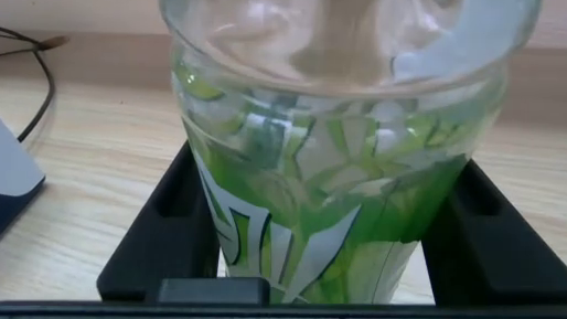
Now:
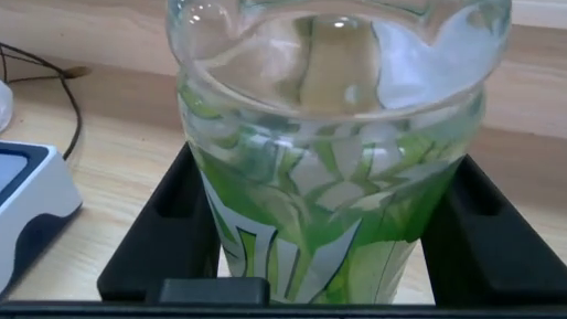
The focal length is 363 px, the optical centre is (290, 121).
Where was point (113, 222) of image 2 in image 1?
[82, 197]
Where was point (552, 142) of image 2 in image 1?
out of view
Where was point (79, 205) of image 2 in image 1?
[41, 181]
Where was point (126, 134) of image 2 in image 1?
[102, 99]
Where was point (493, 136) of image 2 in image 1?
[537, 56]
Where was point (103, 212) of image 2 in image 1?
[70, 187]
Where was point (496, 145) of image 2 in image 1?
[543, 65]
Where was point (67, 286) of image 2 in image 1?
[24, 276]
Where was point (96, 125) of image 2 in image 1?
[70, 93]
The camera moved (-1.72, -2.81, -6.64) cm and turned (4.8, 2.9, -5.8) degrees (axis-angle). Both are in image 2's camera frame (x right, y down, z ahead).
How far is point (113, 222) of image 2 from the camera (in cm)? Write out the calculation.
In image 1: (82, 197)
Lens distortion: small
Without the rotation = (82, 197) rotated by (-4.8, -2.9, 5.8) degrees = (44, 209)
Parallax in x = 44 - 113 = -69 px
Pixels from centre = 44 - 290 = -246 px
Depth = (focal length * move right - pixels from centre * move ahead) / parallax = (363 * (-1.72) - (-246) * (-6.64)) / (-69) = (-624.36 - 1633.44) / (-69) = -2257.8 / (-69) = 32.7 cm
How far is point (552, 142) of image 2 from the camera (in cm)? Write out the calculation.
In image 1: out of view, so can't triangulate
Estimated depth: about 42.1 cm
